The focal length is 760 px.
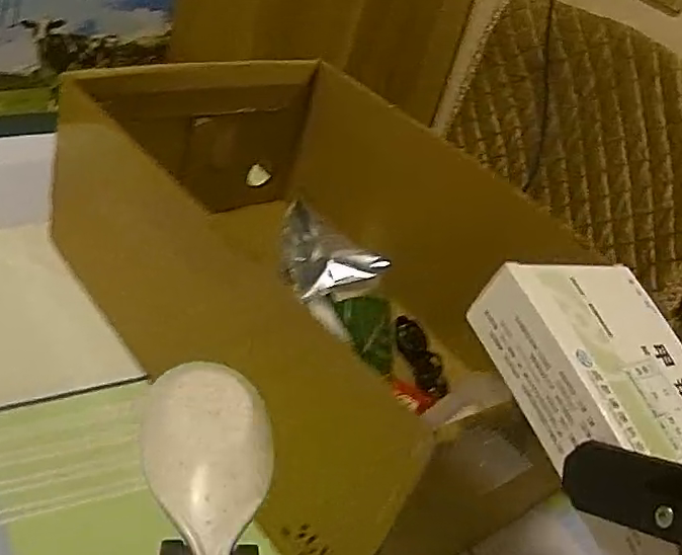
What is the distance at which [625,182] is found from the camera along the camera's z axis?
0.830m

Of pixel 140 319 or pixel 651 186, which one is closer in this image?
pixel 140 319

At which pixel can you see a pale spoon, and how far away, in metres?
(208,439), 0.169 metres

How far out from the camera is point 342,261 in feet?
1.573

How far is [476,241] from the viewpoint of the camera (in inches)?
19.57

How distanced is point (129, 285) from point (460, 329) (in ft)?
0.756

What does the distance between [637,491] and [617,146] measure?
73.9 cm

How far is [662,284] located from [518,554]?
1.614ft

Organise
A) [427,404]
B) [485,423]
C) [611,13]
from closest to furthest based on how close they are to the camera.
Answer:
[485,423], [427,404], [611,13]

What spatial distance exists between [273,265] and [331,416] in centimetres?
27.0

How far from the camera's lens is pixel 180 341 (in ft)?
1.256

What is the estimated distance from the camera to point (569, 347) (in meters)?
0.207

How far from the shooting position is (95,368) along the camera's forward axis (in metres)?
0.424

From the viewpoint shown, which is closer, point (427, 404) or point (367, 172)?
point (427, 404)

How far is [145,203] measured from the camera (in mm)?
382

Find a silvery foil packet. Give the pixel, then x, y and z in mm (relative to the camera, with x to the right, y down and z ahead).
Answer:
(328, 261), at (-8, -10, 482)

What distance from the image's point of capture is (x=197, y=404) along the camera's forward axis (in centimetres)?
17.8

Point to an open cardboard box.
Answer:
(222, 297)

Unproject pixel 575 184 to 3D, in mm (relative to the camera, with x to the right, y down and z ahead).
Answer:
(284, -116, 883)

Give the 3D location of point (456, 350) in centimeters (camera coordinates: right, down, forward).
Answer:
(8.2, 5.0, 52.9)
